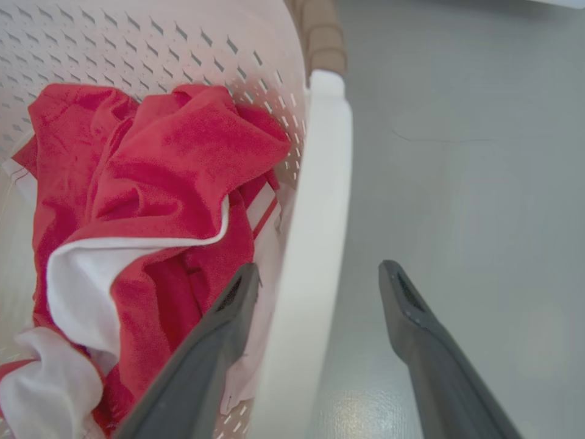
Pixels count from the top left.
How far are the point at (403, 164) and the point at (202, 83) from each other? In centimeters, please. 13.4 cm
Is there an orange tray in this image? Nope
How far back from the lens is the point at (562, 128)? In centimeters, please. 18.8 cm
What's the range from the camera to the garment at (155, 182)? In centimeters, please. 13.1 cm
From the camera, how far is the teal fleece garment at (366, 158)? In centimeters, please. Not visible
